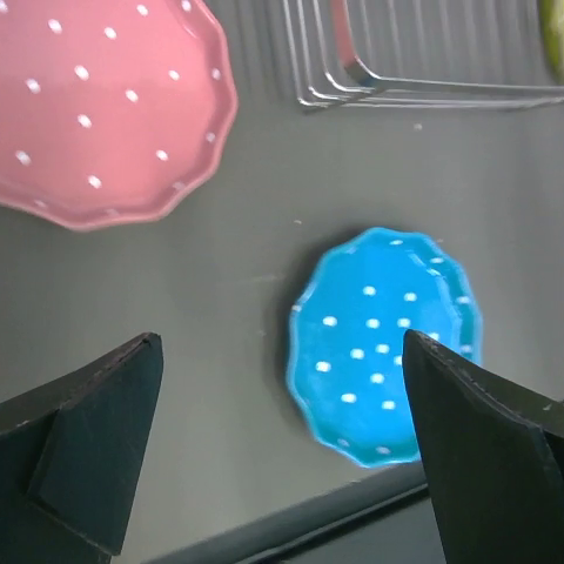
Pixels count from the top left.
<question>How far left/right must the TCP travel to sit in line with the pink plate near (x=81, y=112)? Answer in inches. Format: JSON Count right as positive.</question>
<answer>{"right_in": -5.1}</answer>
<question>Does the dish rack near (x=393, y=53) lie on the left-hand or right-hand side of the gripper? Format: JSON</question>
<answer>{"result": "right"}</answer>
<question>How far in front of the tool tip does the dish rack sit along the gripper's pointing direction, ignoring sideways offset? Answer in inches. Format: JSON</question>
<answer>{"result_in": 13.2}</answer>
